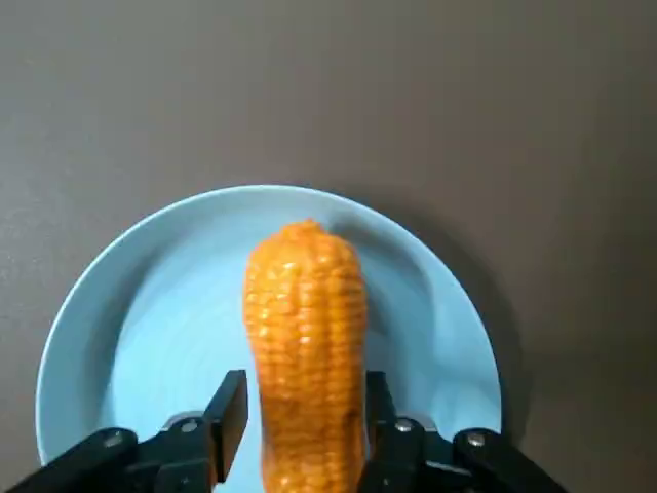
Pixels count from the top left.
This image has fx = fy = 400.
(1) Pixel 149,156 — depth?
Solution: The camera is 166 millimeters from pixel 149,156.
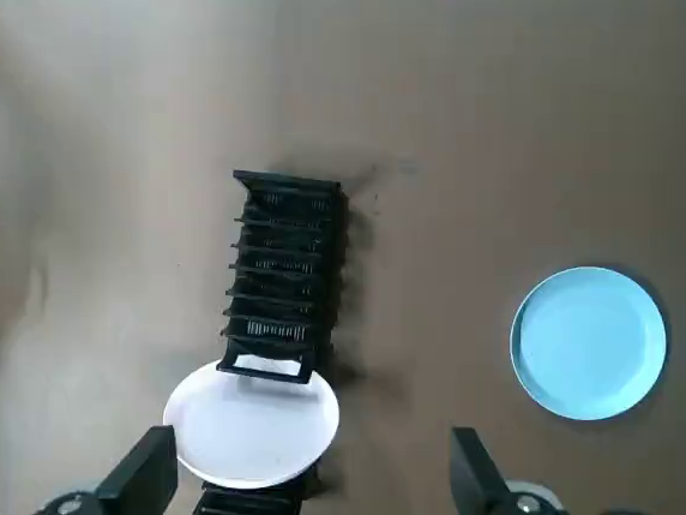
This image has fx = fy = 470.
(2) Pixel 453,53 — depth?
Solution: The camera is 573 millimeters from pixel 453,53.
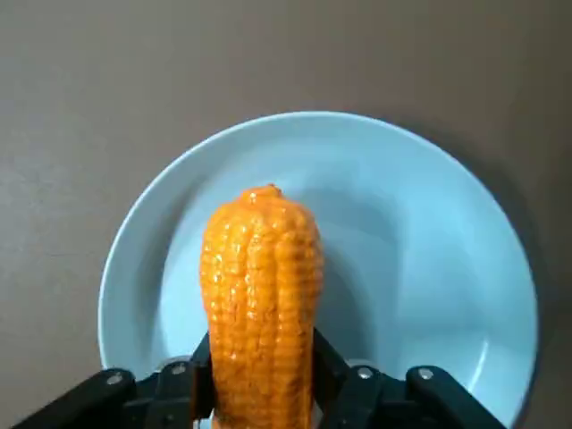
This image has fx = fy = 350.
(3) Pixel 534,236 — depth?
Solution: The camera is 155 millimeters from pixel 534,236.
